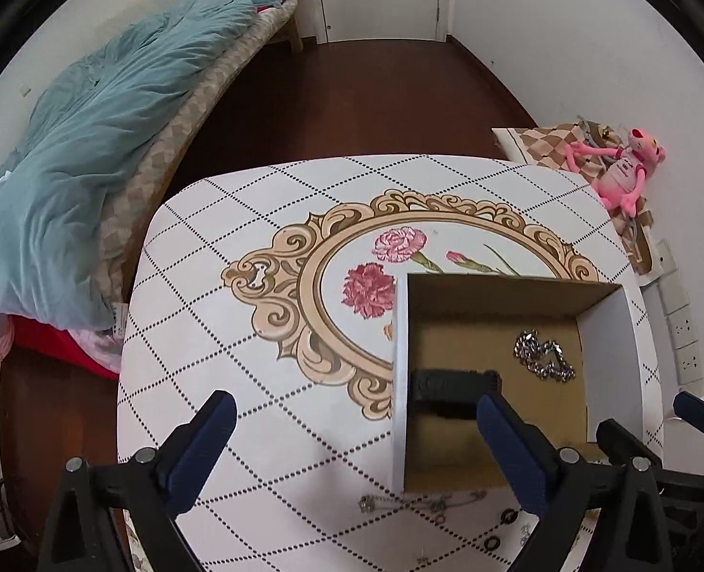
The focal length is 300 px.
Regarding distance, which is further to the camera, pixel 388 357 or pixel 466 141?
pixel 466 141

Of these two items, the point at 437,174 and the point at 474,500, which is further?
the point at 437,174

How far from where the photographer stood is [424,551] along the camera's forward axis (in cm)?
14.6

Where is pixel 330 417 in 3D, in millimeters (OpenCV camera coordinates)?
(-16, 95, 199)

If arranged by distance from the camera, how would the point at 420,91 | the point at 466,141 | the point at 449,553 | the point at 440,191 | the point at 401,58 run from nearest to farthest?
1. the point at 449,553
2. the point at 440,191
3. the point at 466,141
4. the point at 420,91
5. the point at 401,58

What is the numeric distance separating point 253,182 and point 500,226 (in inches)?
10.54

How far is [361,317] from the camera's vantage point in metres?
0.23

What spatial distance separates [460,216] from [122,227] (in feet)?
1.52

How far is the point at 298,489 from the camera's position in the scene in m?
0.18

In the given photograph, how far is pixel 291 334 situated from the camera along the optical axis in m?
0.23

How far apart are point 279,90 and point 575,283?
1584mm

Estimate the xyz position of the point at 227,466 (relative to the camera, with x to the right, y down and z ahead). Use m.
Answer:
(-0.098, 0.139, 0.184)

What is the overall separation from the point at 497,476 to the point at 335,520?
119 millimetres

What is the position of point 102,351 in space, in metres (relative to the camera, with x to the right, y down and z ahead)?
(-0.361, 0.085, 0.304)

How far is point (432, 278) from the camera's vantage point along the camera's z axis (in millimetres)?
168

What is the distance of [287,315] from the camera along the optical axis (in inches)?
9.32

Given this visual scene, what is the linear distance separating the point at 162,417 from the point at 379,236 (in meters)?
0.26

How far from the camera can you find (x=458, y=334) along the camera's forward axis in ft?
0.71

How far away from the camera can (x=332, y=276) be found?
0.25 meters

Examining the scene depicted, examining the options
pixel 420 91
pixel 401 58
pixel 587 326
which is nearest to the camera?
pixel 587 326

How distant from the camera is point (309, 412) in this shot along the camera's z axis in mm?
202

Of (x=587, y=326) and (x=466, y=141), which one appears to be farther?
(x=466, y=141)

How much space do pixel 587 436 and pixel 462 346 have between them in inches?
5.87
